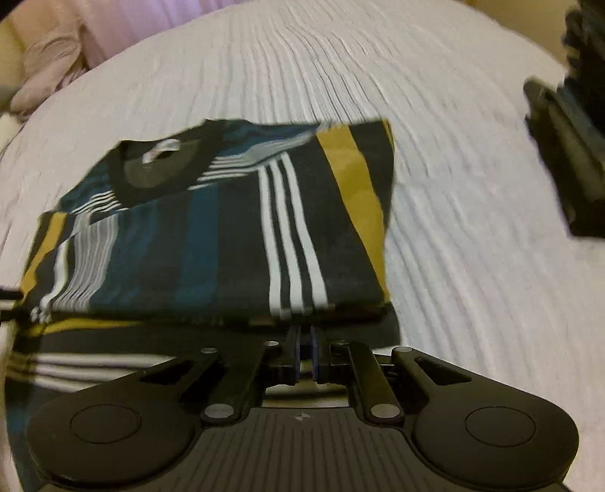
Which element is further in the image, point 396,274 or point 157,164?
point 157,164

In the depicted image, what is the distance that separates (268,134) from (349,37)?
1.006 ft

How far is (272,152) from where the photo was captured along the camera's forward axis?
26.3cm

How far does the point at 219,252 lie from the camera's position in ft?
0.683

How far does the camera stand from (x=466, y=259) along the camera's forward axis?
19.2 cm

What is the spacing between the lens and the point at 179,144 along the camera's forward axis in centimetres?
30.4

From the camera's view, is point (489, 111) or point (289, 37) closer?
point (489, 111)

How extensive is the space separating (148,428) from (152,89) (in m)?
0.577

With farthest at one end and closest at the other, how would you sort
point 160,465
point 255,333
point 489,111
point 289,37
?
point 289,37, point 489,111, point 255,333, point 160,465

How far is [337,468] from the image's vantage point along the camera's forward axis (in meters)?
0.040

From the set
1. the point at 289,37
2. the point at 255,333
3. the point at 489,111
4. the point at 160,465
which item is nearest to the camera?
the point at 160,465

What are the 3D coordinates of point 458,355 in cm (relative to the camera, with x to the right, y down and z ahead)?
(10.8, 6.4, 16.3)

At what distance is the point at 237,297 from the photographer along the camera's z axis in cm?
18.4

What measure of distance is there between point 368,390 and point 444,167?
9.41 inches

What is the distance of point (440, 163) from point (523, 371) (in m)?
0.197

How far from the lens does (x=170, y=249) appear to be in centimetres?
22.1

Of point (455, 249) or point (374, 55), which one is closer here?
point (455, 249)

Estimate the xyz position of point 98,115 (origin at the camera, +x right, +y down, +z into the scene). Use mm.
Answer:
(-432, -313, 436)

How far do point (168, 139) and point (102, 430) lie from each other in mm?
360

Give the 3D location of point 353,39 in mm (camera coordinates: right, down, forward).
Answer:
(96, -389, 379)

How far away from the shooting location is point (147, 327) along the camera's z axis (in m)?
0.201

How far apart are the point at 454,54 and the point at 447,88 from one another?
14.5 centimetres

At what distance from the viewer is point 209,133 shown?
11.85 inches
